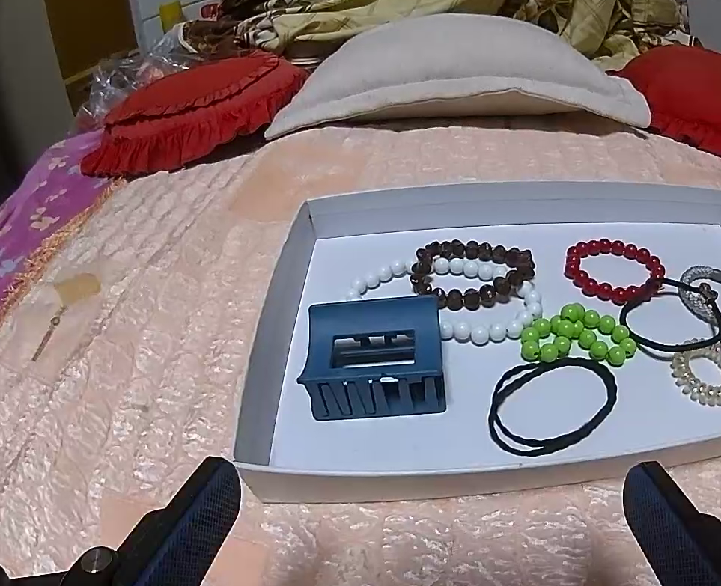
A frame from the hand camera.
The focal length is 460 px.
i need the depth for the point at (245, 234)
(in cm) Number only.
36.1
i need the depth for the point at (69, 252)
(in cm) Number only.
42.3
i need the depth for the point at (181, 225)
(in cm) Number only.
40.3
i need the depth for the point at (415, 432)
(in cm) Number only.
20.0
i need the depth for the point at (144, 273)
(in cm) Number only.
33.3
